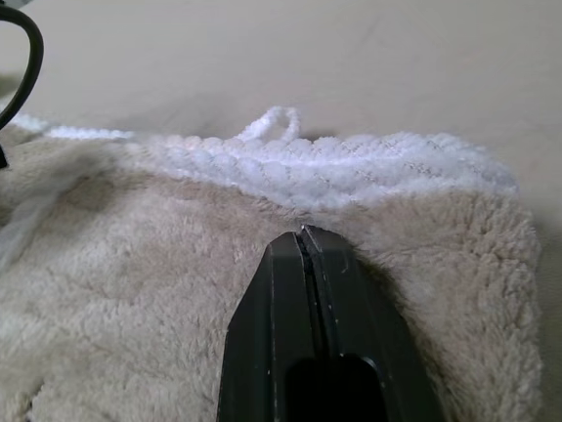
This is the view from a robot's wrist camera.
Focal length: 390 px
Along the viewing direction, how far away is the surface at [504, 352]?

65mm.

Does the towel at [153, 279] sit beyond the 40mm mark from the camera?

Yes

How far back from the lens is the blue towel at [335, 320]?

No blue towel in view, so I can't say.

